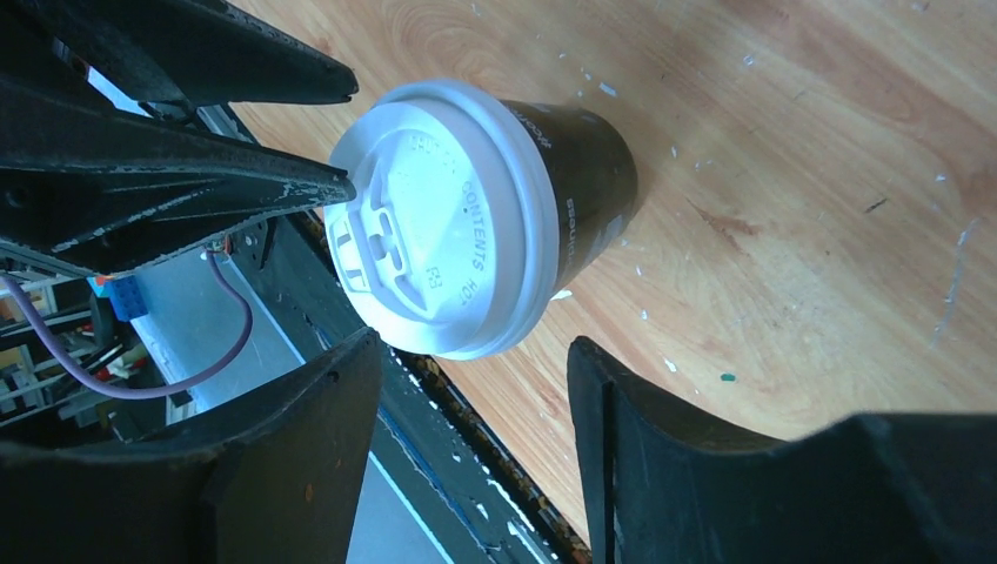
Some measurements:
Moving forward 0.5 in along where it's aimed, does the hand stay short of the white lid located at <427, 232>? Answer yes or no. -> Yes.
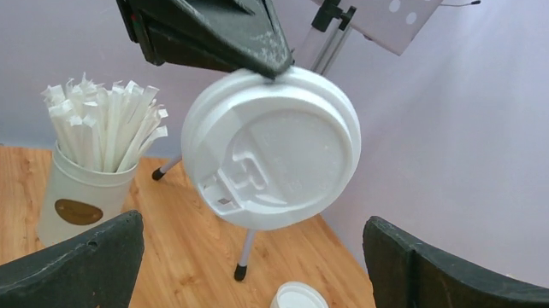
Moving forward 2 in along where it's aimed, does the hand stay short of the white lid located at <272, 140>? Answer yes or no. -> No.
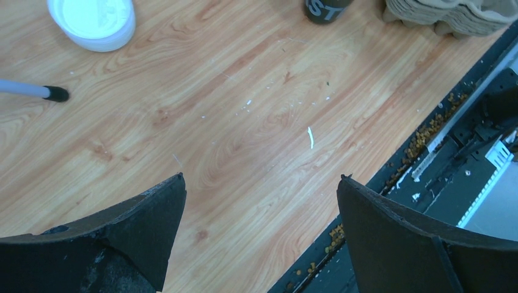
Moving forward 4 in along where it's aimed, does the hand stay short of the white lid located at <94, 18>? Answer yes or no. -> Yes.
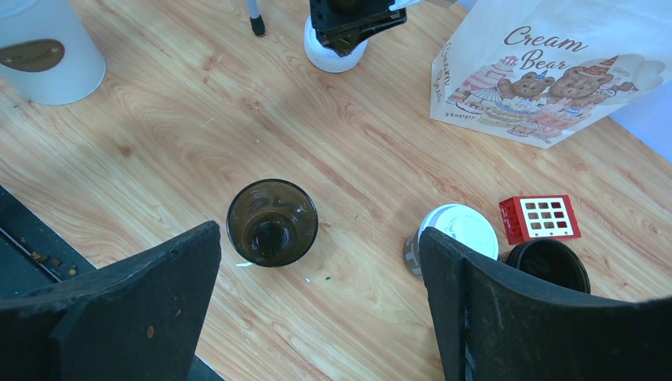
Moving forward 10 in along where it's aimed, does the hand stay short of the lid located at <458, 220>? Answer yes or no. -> No.
